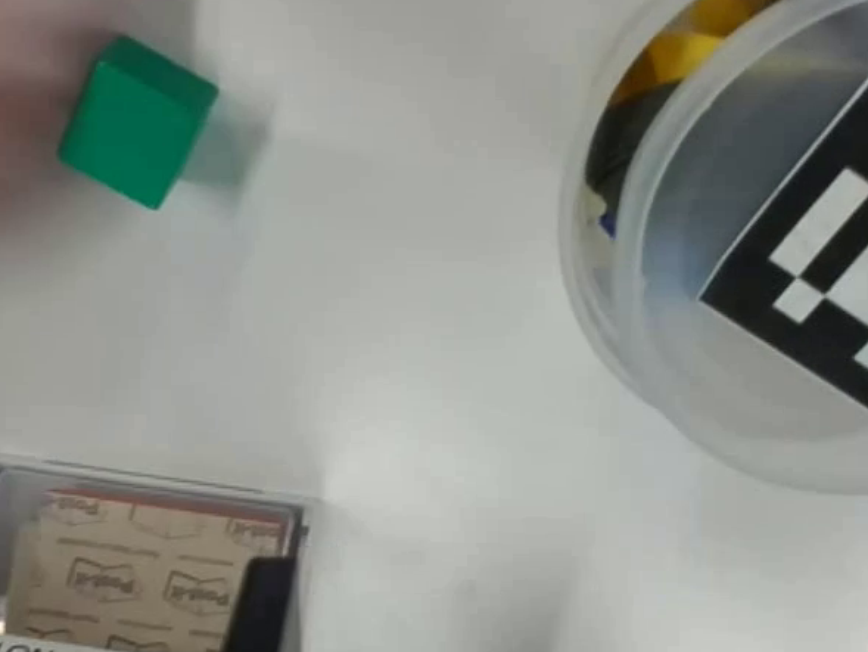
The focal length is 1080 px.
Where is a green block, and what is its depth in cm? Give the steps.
Position in the image: (143, 106)
Opposite edges: (104, 182), (168, 59)
Apparent size = √((168 − 104)² + (182 − 59)²) = 139 px
Real size ≈ 3.8 cm
Distance from the camera = focal length × real size ÷ apparent size = 1080 × 3.8 ÷ 139 = 29.5 cm
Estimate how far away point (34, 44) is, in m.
0.297
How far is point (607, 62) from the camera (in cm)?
28.7
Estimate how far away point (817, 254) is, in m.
0.243
